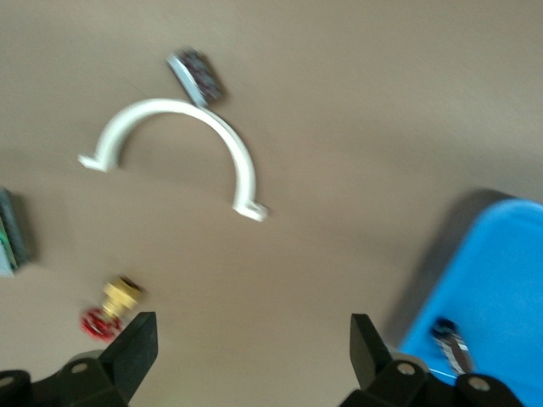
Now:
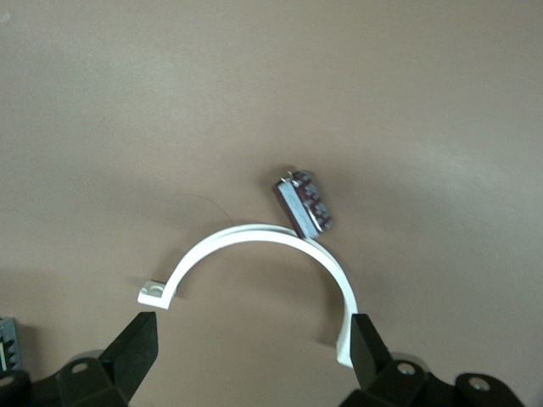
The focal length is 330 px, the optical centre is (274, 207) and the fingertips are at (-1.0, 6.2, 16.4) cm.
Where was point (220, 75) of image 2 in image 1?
out of view
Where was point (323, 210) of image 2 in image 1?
[209, 82]
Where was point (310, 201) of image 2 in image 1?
[197, 74]
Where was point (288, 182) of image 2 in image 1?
[176, 58]
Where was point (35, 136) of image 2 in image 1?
out of view
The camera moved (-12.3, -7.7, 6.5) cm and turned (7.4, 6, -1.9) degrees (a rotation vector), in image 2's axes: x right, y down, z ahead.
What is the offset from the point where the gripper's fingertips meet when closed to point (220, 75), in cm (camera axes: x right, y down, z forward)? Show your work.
Match in image 1: out of view, so can't triangulate
Estimated depth ≈ 24.7 cm
Right of the camera = (x - centre x) × depth / focal length = (220 - 274) × 24.7 / 330 = -4.0 cm
Down from the camera = (y - centre y) × depth / focal length = (75 - 207) × 24.7 / 330 = -9.9 cm
From the fingertips = (right, down, depth) - fingertips = (-4.0, -9.9, 24.7) - (-1.0, 6.2, 16.4) = (-3.0, -16.1, 8.3) cm
Is that point where the fingertips would close? no
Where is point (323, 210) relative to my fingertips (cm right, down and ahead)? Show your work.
Match in image 1: (209, 82)
Lens distortion: small
Without the rotation = (209, 82) rotated by (-7.4, -6, 1.9) degrees = (179, 124)
Disparity in x = 179 - 323 = -144 px
Pixels from centre = 179 - 274 = -95 px
Depth = (focal length × move right - pixels from centre × move ahead) / disparity = (330 × (-12.3) - (-95) × 6.5) / (-144) = (-4059 - (-617.5)) / (-144) = -3441.5 / (-144) = 23.9 cm
Right of the camera = (x - centre x) × depth / focal length = (323 - 274) × 23.9 / 330 = 3.5 cm
Down from the camera = (y - centre y) × depth / focal length = (210 - 207) × 23.9 / 330 = 0.2 cm
From the fingertips = (right, down, depth) - fingertips = (3.5, 0.2, 23.9) - (-1.0, 6.2, 16.4) = (4.5, -6.0, 7.5) cm
Is that point where the fingertips would close? no
